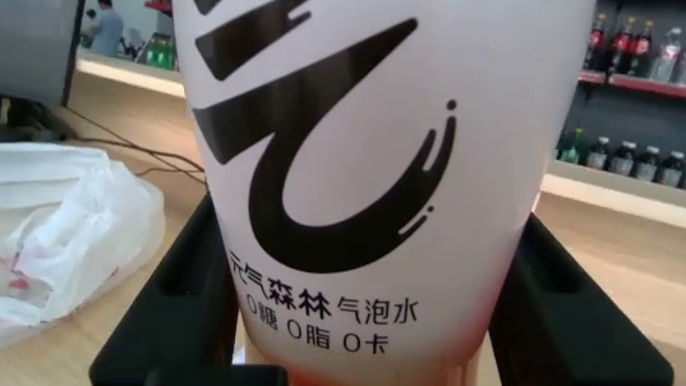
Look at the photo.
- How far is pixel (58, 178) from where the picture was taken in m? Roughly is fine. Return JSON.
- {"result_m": 0.40}
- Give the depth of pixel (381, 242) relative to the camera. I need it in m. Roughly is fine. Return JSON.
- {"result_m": 0.07}
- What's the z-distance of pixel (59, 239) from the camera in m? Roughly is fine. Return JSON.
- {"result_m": 0.31}
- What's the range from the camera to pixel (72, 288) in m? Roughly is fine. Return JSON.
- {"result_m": 0.31}
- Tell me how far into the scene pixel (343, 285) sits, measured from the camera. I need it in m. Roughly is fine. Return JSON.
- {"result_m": 0.07}
